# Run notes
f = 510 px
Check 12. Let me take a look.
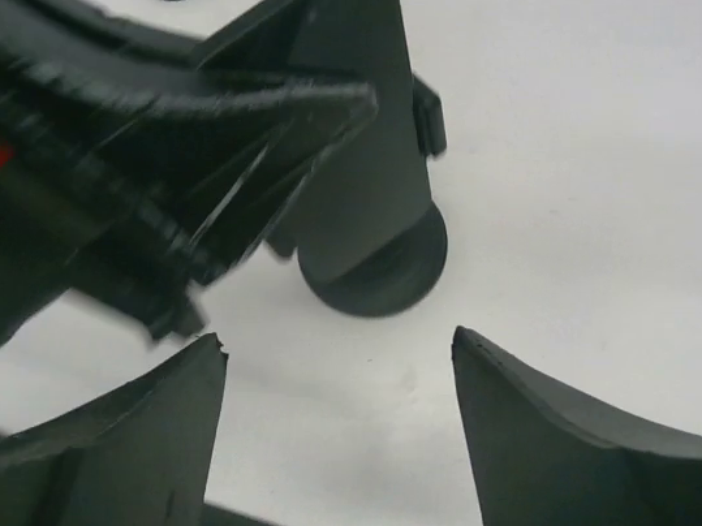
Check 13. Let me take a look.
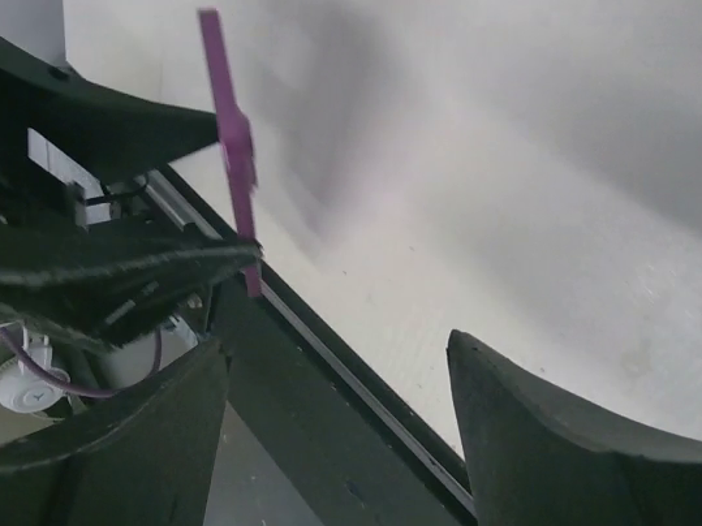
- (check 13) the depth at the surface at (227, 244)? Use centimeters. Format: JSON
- {"result_cm": 22.5}
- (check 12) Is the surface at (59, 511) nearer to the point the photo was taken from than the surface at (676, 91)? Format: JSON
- {"result": true}
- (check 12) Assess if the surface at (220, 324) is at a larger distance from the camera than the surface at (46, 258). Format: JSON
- {"result": true}
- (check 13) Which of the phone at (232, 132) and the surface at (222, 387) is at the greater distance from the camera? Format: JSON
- {"result": "phone at (232, 132)"}
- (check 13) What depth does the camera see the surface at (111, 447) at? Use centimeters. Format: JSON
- {"result_cm": 7.2}
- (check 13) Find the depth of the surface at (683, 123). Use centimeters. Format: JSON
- {"result_cm": 17.6}
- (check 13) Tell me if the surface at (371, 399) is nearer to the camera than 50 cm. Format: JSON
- {"result": true}
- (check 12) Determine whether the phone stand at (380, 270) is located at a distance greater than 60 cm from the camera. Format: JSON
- {"result": false}
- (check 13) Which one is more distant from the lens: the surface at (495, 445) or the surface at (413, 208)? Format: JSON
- {"result": "surface at (413, 208)"}
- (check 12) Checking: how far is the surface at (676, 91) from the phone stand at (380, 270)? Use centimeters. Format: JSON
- {"result_cm": 27.3}
